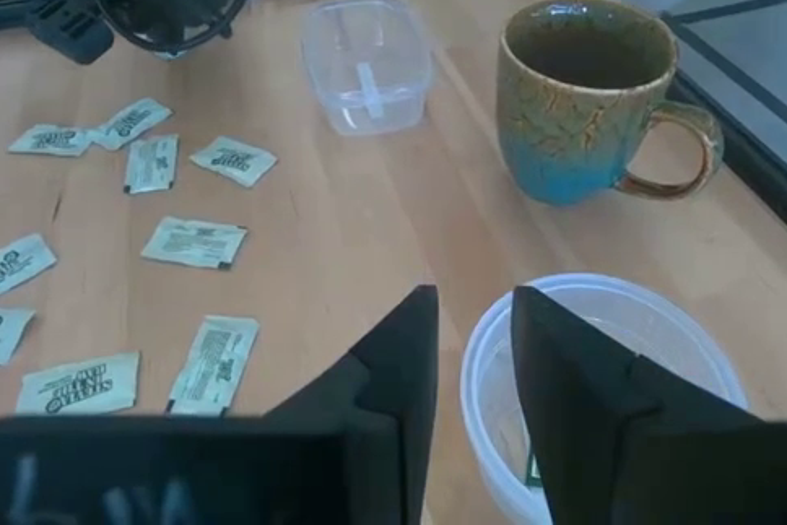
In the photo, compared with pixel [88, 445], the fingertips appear higher.
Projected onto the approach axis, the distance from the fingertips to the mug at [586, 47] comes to 267 mm.
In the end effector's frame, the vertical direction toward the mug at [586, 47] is up.
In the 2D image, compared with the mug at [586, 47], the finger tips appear lower.
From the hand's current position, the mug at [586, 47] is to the right.
